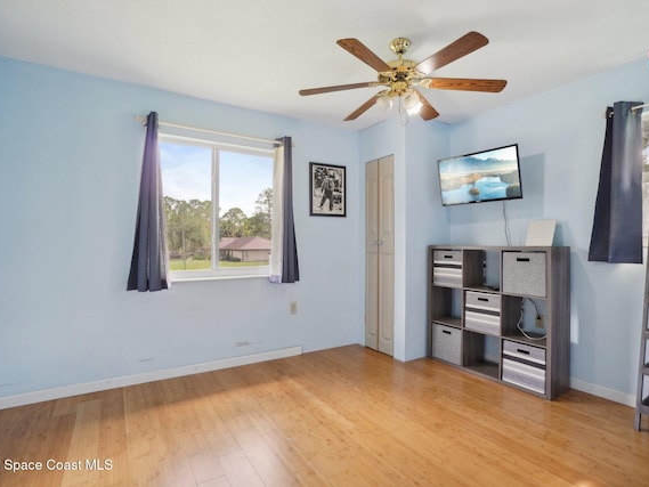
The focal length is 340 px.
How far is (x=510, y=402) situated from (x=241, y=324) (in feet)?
7.74

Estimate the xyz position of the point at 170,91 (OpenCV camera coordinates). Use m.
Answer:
(-1.34, -1.32, 2.94)

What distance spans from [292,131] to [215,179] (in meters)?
0.97

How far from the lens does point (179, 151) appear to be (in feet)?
10.0

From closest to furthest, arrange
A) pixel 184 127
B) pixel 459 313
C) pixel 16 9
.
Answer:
pixel 16 9
pixel 184 127
pixel 459 313

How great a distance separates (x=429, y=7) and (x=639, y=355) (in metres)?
2.65

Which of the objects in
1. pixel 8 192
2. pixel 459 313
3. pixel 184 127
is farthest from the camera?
pixel 459 313

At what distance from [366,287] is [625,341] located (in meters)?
2.23

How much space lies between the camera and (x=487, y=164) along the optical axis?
2986 millimetres

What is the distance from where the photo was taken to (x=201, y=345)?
310 centimetres

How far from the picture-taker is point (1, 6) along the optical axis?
1.85 m

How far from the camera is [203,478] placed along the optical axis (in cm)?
172

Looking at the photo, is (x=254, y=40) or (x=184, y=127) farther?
(x=184, y=127)

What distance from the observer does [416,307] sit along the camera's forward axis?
3.47 meters

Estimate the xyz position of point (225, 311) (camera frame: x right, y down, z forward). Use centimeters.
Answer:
(-94, 65, 321)

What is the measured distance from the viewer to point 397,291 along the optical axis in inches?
136

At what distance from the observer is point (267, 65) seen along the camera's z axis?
8.10 feet

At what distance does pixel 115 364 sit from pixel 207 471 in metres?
1.46

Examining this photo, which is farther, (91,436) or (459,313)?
(459,313)

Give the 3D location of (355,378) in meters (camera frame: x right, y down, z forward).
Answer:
(0.27, 1.19, 3.00)

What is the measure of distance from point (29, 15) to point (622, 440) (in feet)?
14.0

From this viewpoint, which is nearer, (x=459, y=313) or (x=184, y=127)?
(x=184, y=127)

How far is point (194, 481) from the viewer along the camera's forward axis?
1.69 metres
